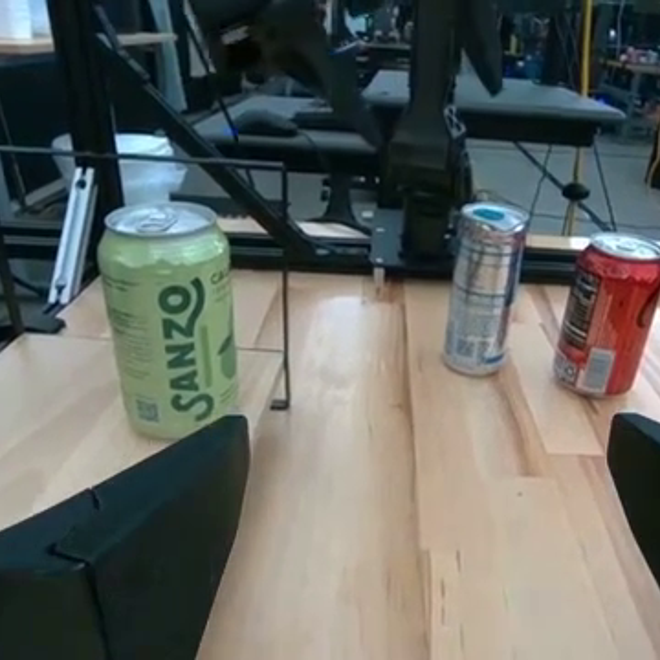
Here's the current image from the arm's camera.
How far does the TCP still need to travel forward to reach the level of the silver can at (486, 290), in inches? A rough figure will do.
14

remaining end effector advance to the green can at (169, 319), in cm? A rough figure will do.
19

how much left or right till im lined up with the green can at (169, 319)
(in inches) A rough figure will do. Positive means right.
-5

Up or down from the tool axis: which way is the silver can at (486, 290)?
down

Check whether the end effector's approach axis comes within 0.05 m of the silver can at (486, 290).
nope

